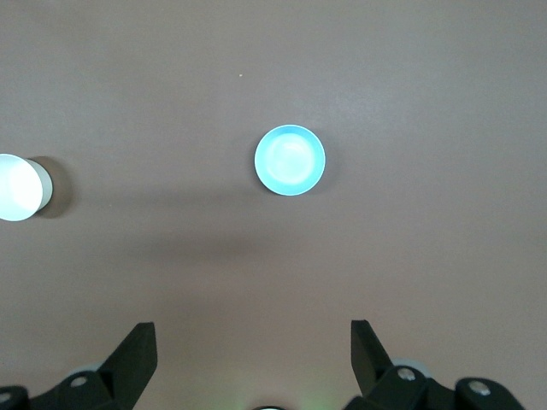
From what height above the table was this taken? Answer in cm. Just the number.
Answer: 61
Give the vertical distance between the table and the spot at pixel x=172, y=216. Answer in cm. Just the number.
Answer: 0
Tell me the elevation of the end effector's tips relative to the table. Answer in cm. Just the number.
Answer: 46
